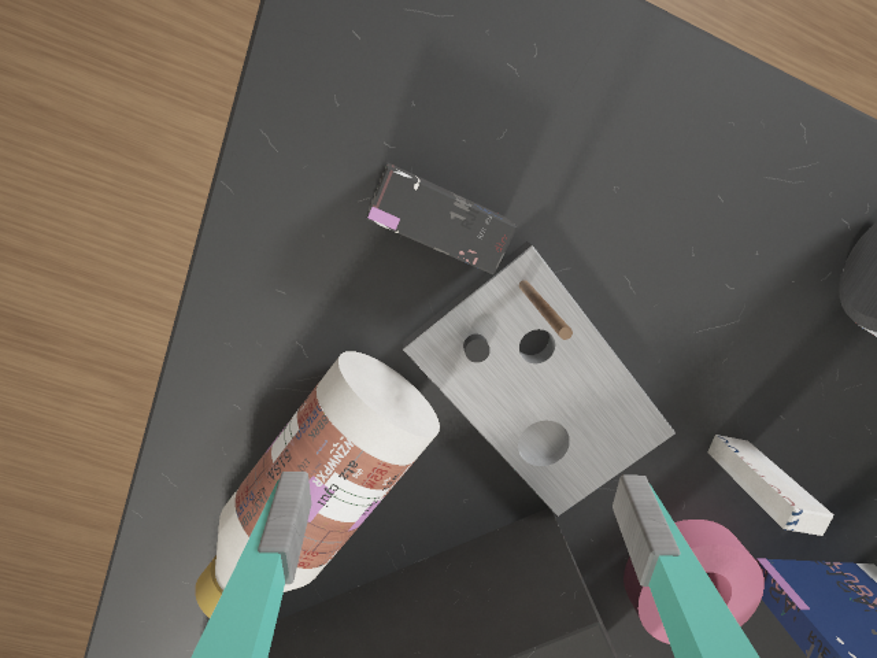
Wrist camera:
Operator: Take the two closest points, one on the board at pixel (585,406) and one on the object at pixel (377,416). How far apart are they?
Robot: 0.8cm
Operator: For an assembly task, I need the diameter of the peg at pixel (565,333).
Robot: 0.4cm
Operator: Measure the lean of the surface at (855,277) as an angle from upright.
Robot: 0°
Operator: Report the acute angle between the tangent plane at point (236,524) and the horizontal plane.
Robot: 53°
